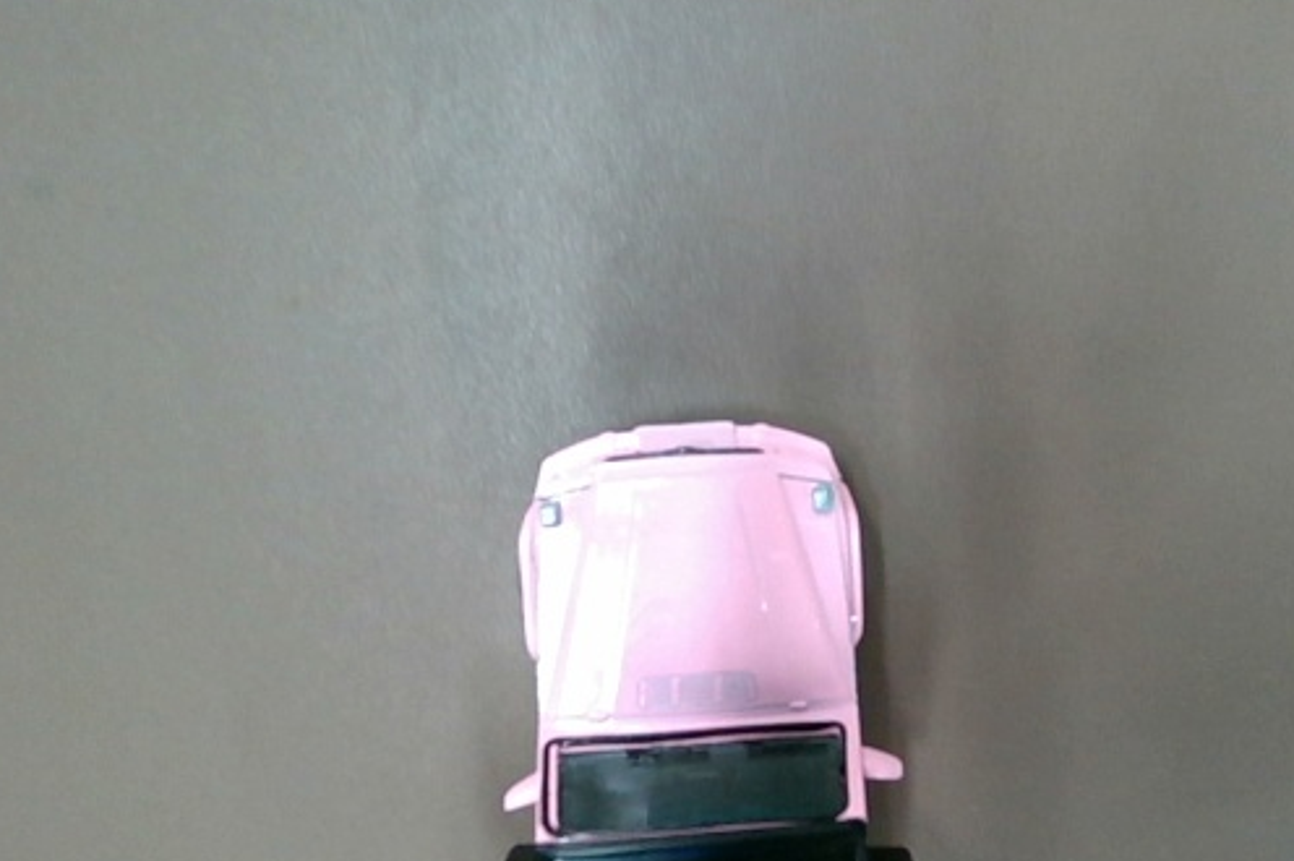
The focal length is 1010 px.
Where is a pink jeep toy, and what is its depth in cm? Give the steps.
Location: (692, 557)
Endpoints: (676, 426), (706, 827)
Size in pixels = √((706 - 676)² + (827 - 426)²) = 402 px
Physical size ≈ 5.8 cm
Depth = focal length · physical size / size in pixels = 1010 · 5.8 / 402 = 14.6 cm
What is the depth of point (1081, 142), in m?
0.17
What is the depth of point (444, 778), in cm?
18.0
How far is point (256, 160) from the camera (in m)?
0.17
